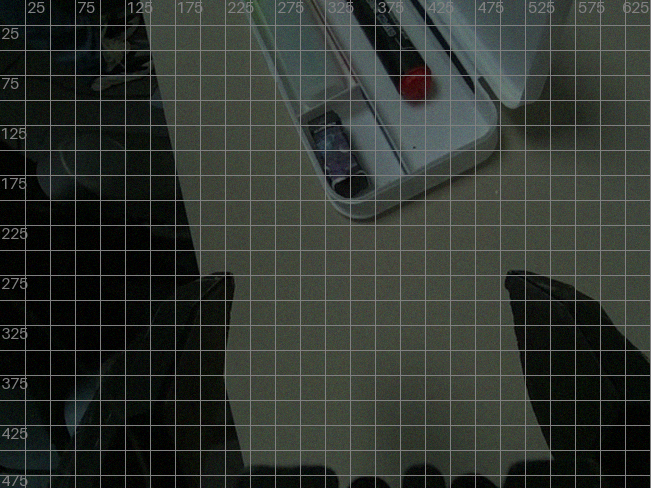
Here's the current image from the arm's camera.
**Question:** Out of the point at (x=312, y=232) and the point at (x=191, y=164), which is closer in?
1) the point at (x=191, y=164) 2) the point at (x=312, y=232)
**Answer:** 2

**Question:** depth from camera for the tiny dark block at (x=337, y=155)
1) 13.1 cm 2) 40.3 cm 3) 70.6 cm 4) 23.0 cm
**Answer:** 4

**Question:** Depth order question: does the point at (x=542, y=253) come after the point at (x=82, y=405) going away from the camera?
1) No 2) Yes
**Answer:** 1

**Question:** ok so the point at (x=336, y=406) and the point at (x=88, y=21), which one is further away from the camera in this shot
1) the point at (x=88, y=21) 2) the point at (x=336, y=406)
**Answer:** 1

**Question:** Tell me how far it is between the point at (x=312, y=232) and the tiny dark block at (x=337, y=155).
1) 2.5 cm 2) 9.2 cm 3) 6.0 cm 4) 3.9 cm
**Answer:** 4

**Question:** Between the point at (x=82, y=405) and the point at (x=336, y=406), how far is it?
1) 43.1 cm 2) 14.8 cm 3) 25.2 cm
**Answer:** 3

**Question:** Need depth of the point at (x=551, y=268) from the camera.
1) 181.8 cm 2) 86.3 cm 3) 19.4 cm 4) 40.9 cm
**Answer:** 3

